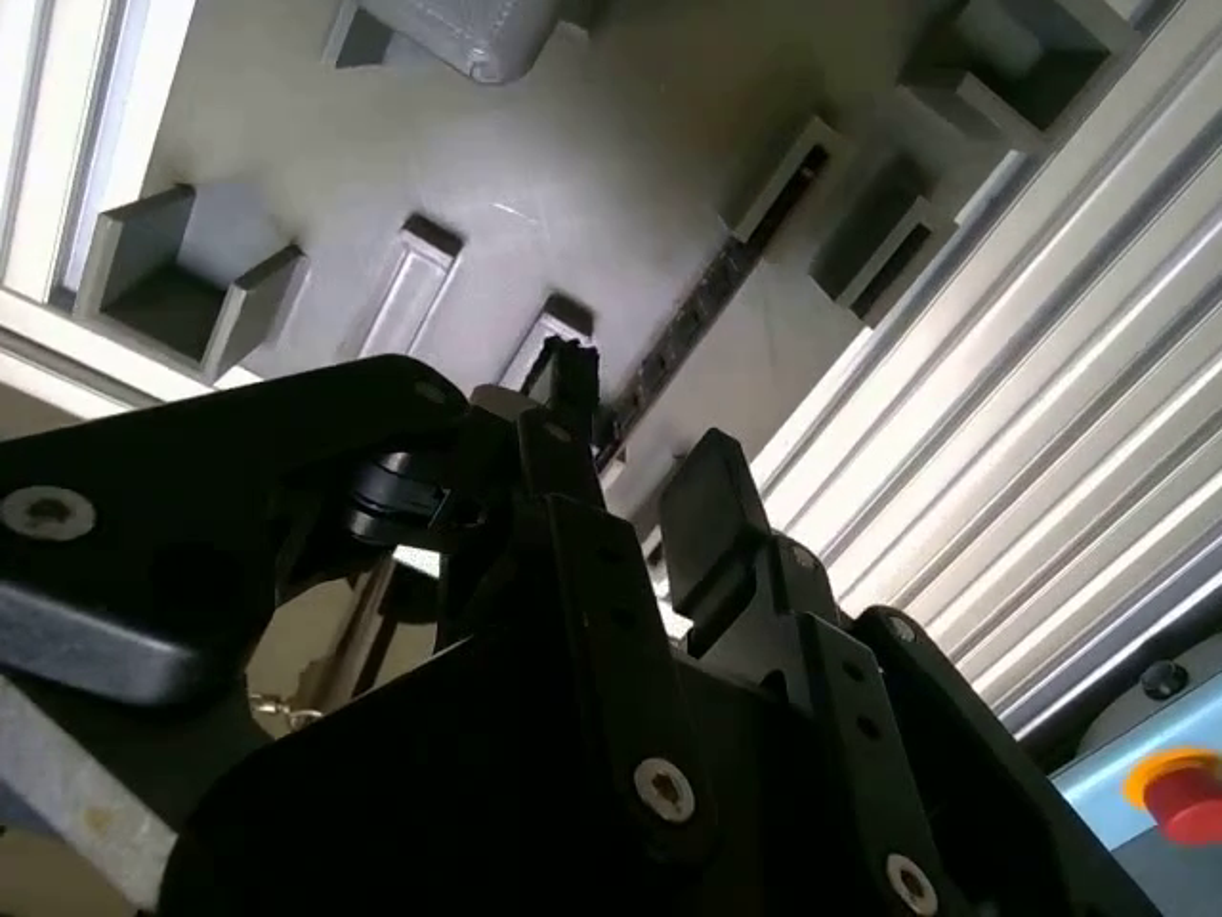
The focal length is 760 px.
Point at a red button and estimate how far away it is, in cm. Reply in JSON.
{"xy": [1182, 788], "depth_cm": 27.7}
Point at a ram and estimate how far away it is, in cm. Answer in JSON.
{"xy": [697, 316], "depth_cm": 22.9}
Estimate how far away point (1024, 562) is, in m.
0.293
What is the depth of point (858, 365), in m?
0.252
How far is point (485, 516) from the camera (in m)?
0.105
